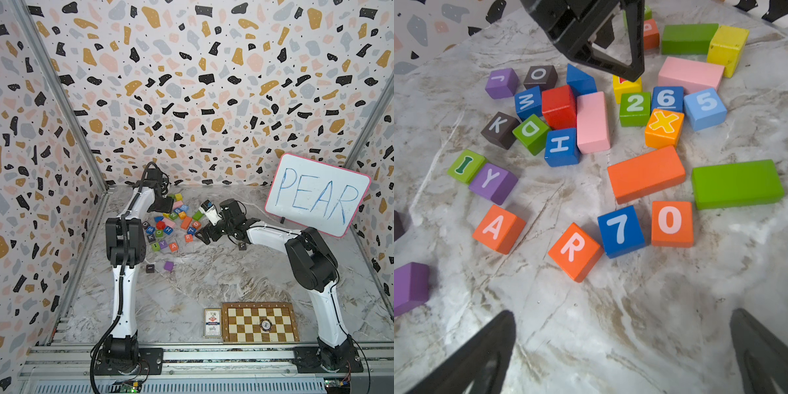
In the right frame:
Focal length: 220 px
Q1. For alignment with the cube near <499, 228>, what lateral step should the arm take, in cm? Use signs: + is right.
A1. -10.2

Q2. What depth does the camera see the cube near <499, 228> at, in cm?
A2. 17.9

